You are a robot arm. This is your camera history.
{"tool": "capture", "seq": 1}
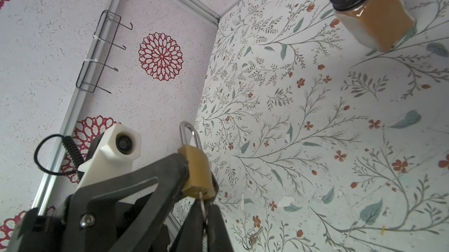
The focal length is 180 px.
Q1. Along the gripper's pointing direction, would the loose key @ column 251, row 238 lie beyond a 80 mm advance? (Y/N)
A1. Y

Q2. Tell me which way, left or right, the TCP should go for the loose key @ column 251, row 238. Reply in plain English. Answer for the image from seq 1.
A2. Relative to the end effector, the loose key @ column 251, row 238 falls on the right.

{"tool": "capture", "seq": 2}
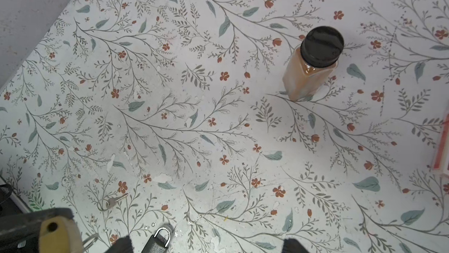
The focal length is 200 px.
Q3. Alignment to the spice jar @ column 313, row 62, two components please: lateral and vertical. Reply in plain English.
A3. To line the gripper up with the spice jar @ column 313, row 62, it should move 124 mm to the right and 53 mm up.

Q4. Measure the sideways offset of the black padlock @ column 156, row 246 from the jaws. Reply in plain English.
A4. Seen from the wrist camera, the black padlock @ column 156, row 246 is offset from the fingertips by 75 mm to the left.

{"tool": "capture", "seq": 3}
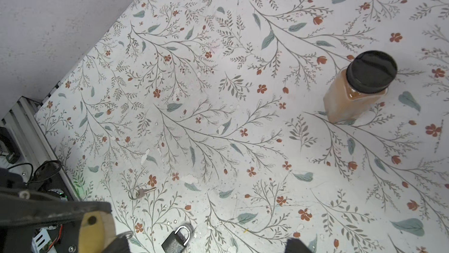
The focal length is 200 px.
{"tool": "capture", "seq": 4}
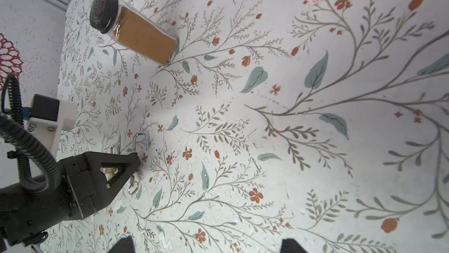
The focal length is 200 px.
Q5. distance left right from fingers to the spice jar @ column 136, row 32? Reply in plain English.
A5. Measured left/right from the fingertips, the spice jar @ column 136, row 32 sits 87 mm to the left.

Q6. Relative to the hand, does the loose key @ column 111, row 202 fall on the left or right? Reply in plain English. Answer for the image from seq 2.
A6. To reach the loose key @ column 111, row 202, the hand has to go left.

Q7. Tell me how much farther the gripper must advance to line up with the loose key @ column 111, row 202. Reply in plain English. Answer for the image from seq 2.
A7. For the fingertips to be even with the loose key @ column 111, row 202, the arm must advance 197 mm.

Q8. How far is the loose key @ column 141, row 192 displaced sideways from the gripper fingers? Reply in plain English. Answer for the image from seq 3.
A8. The arm's lateral step to align the jaws with the loose key @ column 141, row 192 is 118 mm to the left.

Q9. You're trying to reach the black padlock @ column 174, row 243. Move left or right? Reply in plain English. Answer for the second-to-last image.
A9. Compared with the jaws, the black padlock @ column 174, row 243 is off to the left.

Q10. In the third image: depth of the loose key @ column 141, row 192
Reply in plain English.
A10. Measured from the camera, the loose key @ column 141, row 192 is 367 mm away.

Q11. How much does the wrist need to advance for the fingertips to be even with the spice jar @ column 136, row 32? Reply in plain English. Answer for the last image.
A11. Measured along the approach axis, the fingertips are short of the spice jar @ column 136, row 32 by 222 mm.

